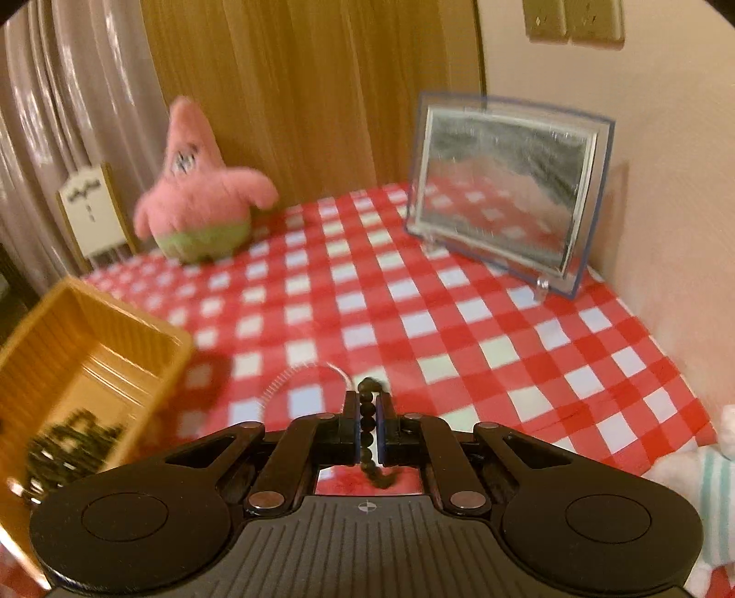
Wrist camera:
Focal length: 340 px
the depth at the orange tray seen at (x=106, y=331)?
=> Approximately 29.6 cm.
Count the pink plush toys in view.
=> One.
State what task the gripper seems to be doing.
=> Picking up strings of beads.
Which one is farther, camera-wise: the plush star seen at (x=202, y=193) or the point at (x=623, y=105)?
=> That's the plush star seen at (x=202, y=193).
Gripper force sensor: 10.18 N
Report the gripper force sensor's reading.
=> The gripper force sensor reads 10.18 N.
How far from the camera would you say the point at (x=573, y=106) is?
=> 27.1 cm.
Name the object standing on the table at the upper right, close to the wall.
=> It is a clear-edged picture frame.
